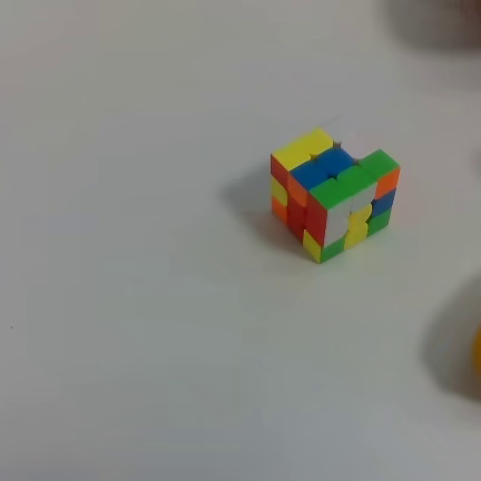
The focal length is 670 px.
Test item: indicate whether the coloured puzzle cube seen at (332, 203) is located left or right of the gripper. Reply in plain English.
Aligning the TCP with the coloured puzzle cube seen at (332, 203) requires a shift to the right.
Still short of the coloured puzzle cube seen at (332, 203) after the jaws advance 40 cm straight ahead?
Nope.
